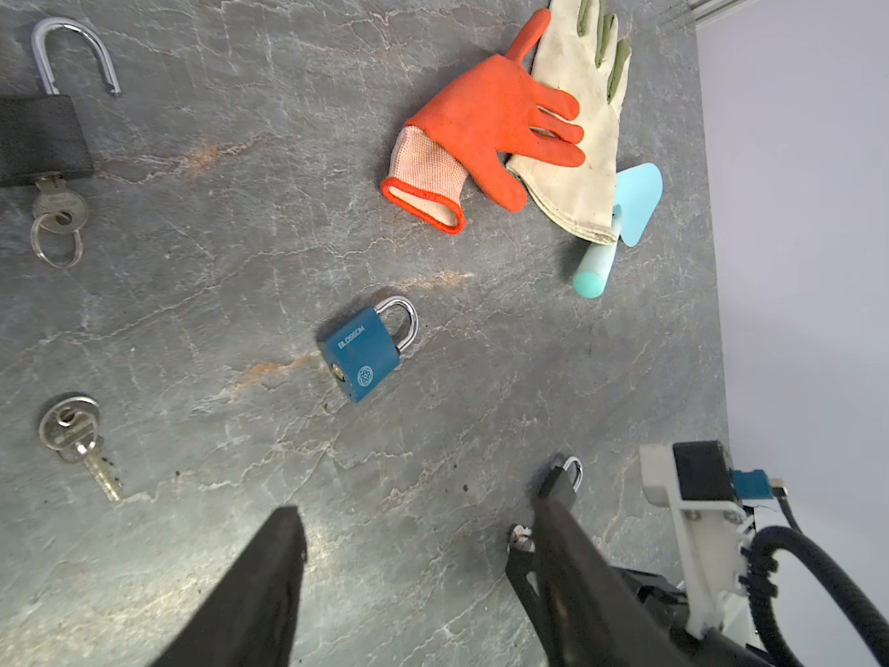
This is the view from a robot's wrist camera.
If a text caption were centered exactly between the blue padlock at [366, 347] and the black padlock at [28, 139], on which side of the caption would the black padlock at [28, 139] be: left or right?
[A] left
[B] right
[A] left
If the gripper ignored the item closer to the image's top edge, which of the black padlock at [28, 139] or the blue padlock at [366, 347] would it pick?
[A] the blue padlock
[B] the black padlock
[A] the blue padlock
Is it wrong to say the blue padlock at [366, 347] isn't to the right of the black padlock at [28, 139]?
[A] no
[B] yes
[B] yes
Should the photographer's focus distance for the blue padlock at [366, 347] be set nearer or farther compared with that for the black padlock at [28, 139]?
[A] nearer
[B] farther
[B] farther
